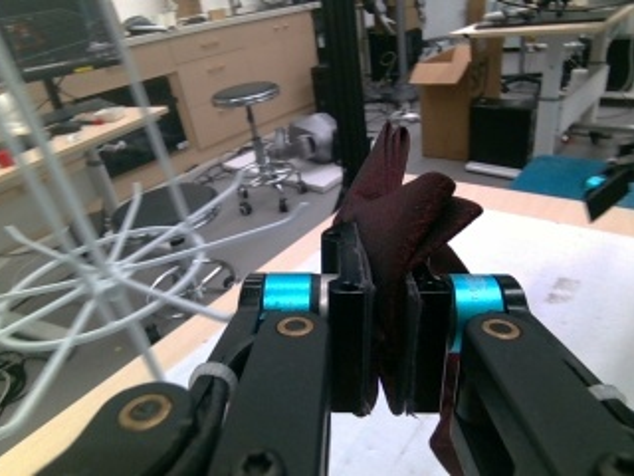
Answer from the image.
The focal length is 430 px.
The estimated depth of point (212, 163) from the camera is 2.94 meters.
Point (446, 316) appears at a camera distance of 0.08 meters.
Along the camera's viewing axis, point (50, 127) is 1.51 meters out.
The z-distance from the camera to point (337, 151) is 2.52 meters.
Out of point (528, 64) and point (468, 312), closest to the camera is point (468, 312).
Relative to the camera, point (224, 276) sits at a depth of 1.79 meters.
Point (446, 316) lies at a distance from point (50, 127) of about 1.76 meters.
